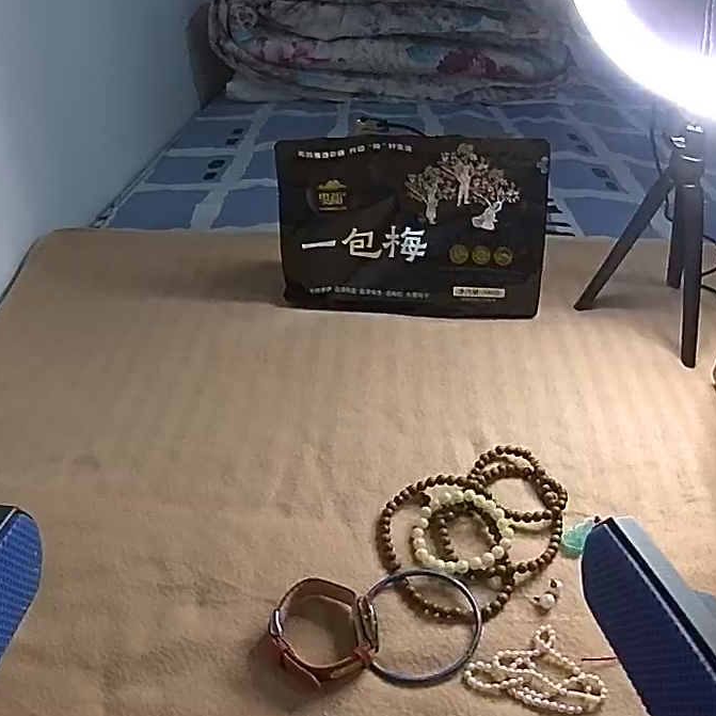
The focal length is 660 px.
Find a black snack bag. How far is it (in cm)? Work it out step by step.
Position in the image: (387, 222)
Opposite edges: (279, 220), (545, 229)
Apparent size = sqrt((545 - 279)^2 + (229 - 220)^2) = 266 px
Physical size: about 23.5 cm
Distance from the camera = focal length * physical size / apparent size = 660 * 23.5 / 266 = 58.3 cm
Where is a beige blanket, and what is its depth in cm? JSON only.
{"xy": [204, 444], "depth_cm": 46.4}
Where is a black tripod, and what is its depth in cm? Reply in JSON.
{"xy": [684, 174], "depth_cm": 48.5}
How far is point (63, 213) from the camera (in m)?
0.759
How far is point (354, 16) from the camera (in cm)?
113.5
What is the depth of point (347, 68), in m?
1.188
